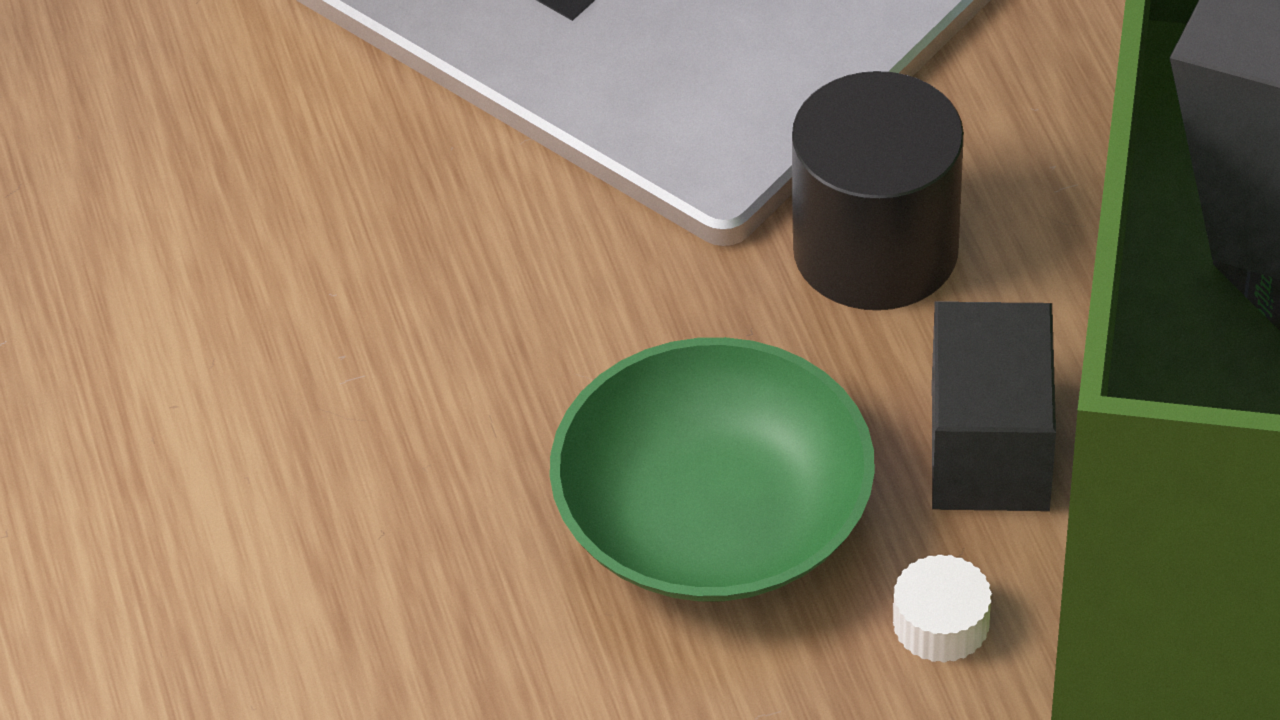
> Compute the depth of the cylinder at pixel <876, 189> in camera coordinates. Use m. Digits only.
1.116
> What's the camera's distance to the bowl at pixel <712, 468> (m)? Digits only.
1.115
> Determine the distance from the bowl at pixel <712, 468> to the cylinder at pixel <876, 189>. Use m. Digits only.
0.096
